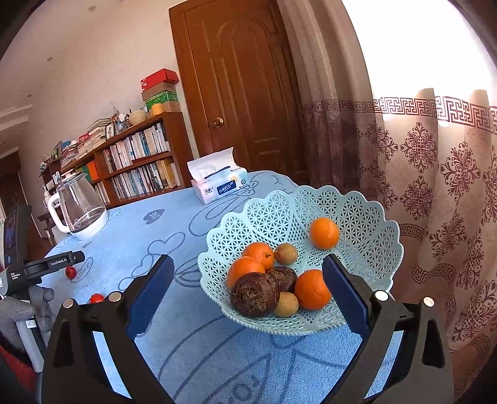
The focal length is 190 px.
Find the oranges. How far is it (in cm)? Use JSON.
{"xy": [245, 269], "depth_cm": 17.2}
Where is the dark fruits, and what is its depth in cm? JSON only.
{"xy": [255, 294], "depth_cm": 13.9}
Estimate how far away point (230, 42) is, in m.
0.985
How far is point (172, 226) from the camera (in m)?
0.383
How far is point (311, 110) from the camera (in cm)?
85.3
